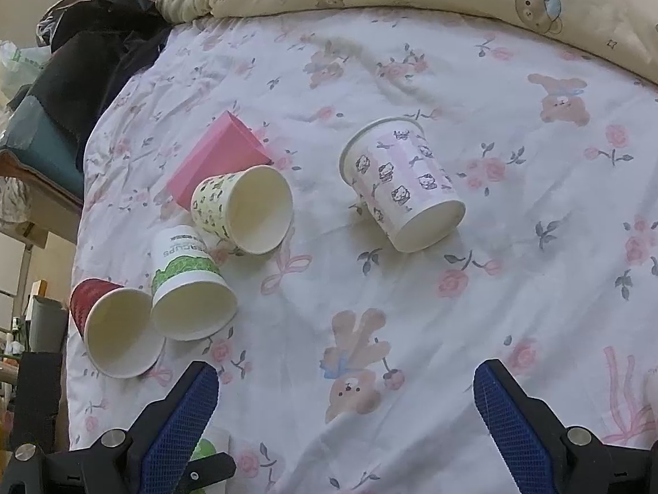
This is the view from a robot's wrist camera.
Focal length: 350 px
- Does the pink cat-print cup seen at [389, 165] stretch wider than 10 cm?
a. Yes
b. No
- b
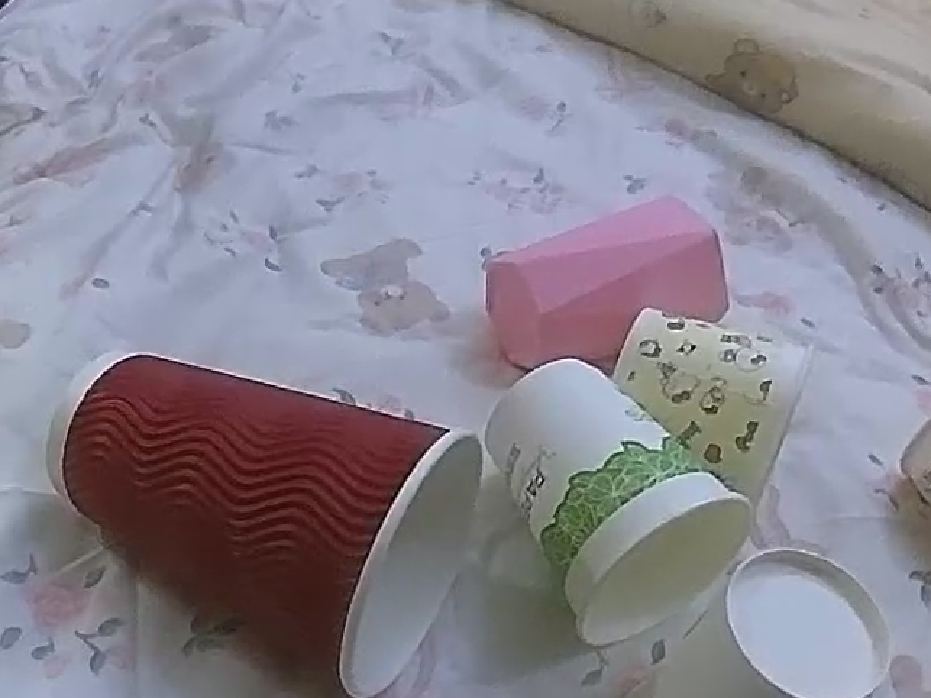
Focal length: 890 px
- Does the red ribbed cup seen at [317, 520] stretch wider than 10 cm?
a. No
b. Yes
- a
